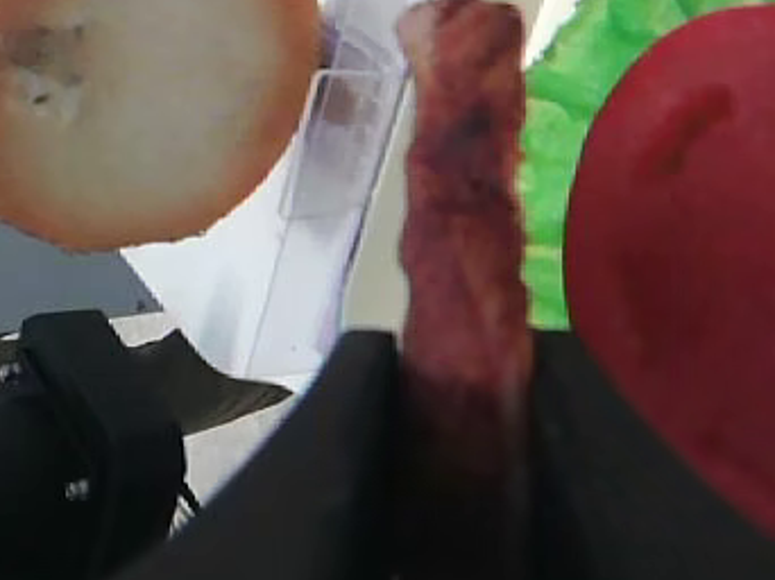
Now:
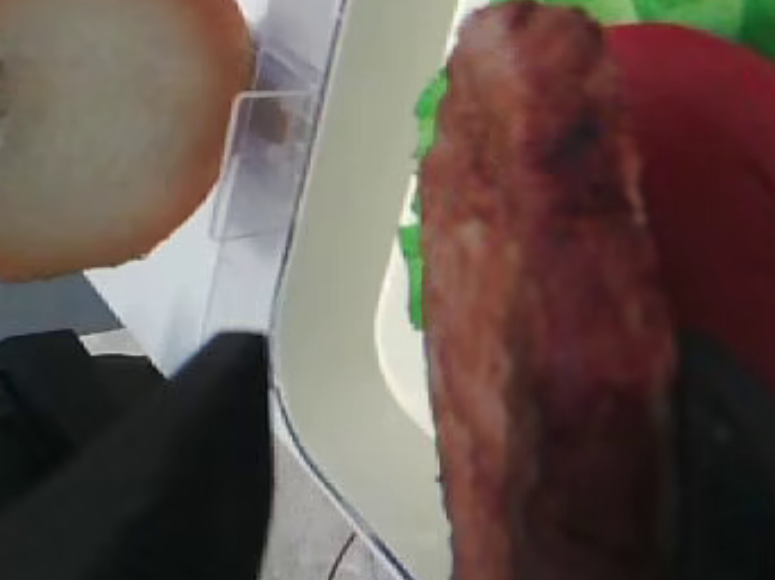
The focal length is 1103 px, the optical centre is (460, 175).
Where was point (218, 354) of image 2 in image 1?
on the gripper
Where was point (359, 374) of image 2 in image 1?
hidden
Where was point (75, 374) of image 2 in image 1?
[105, 357]
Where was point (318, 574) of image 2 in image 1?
hidden
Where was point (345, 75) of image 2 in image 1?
hidden
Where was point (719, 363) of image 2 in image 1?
on the gripper
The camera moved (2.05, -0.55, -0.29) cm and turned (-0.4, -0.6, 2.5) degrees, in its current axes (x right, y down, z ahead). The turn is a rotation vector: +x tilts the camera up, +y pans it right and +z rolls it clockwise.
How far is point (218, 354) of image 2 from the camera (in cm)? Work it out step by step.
Same point in image 1: it moves with the camera, so can't triangulate
Depth by eye ≈ 11.0 cm
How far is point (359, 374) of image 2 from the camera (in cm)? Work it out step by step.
Same point in image 1: hidden, so can't triangulate
Depth by eye ≈ 27.5 cm
